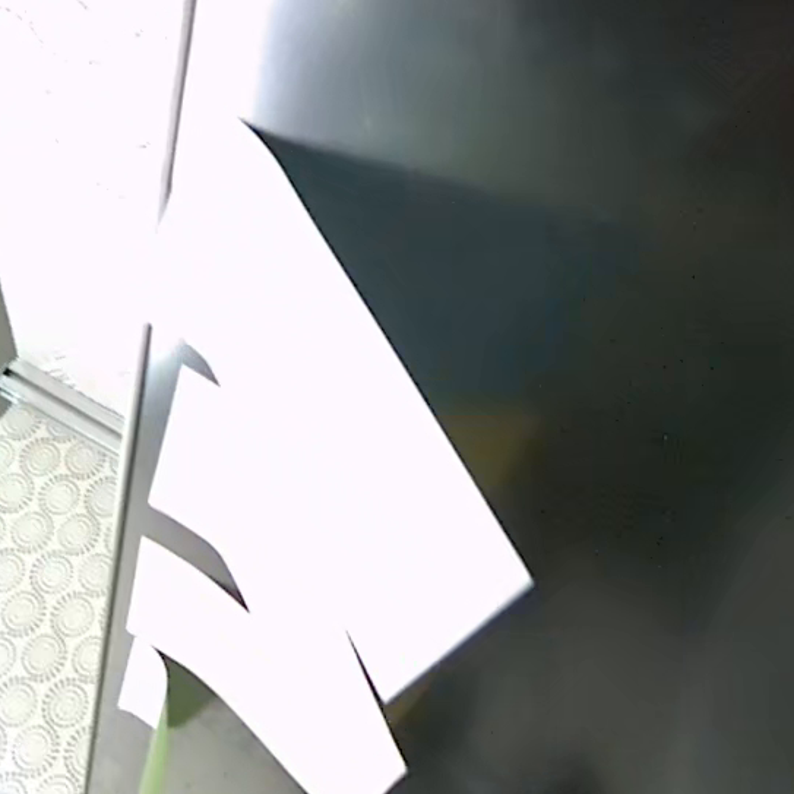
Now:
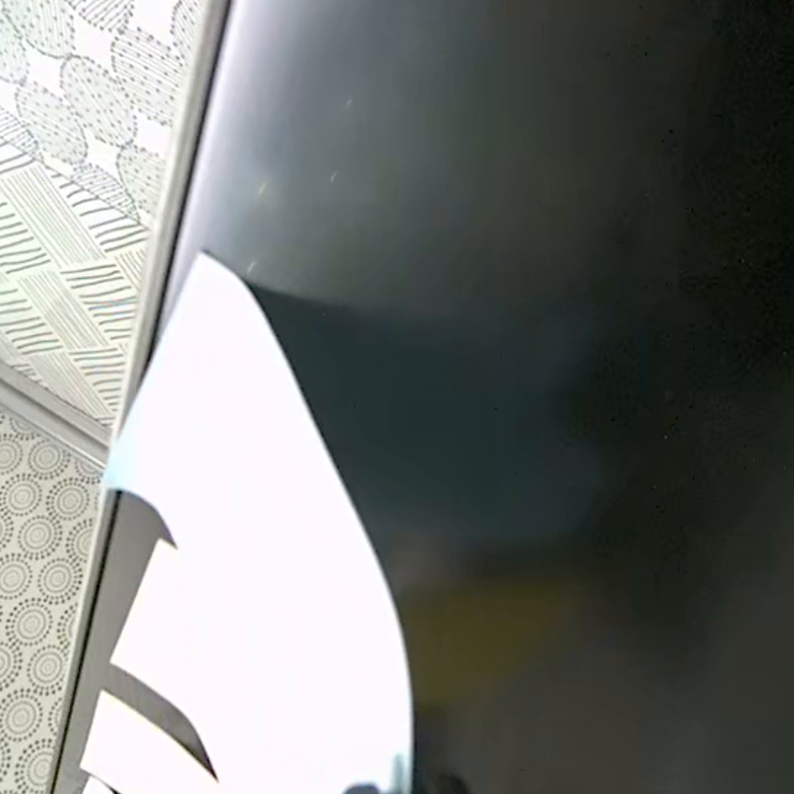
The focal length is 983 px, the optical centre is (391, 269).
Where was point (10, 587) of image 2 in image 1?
[53, 582]
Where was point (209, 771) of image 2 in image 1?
[234, 603]
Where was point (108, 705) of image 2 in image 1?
[148, 557]
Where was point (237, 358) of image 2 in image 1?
[231, 185]
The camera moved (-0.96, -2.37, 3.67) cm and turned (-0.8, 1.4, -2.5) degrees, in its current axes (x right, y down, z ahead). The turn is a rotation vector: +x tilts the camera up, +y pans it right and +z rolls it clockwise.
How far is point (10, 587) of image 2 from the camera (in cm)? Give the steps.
Same point in image 1: (53, 582)
Lens distortion: small, but non-square pixels can throw off triangulation
Depth by eye ≈ 98.3 cm
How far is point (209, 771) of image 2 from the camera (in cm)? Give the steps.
Same point in image 1: (234, 603)
Lens distortion: small, but non-square pixels can throw off triangulation
Depth by eye ≈ 19.0 cm
